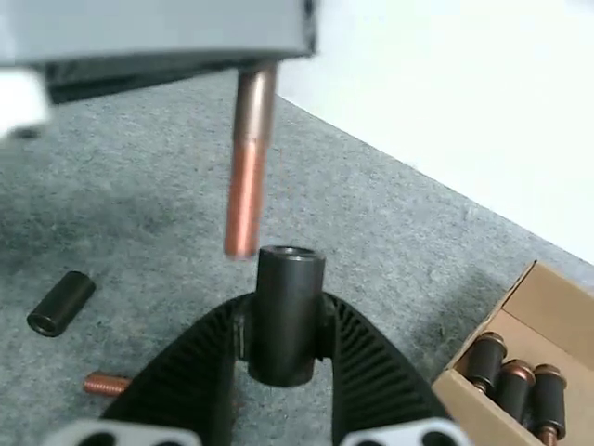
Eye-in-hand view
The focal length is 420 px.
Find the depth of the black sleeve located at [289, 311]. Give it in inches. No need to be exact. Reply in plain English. It's about 4 inches away.
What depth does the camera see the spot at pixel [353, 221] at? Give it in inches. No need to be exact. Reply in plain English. Its depth is about 15 inches.
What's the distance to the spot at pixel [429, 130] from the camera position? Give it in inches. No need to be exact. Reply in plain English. Approximately 18 inches.
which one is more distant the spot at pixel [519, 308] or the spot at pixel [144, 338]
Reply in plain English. The spot at pixel [519, 308] is the farther one.
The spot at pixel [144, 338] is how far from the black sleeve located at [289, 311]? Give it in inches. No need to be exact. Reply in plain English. That's roughly 6 inches.
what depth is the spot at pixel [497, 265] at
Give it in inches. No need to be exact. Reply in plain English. About 15 inches from the camera.
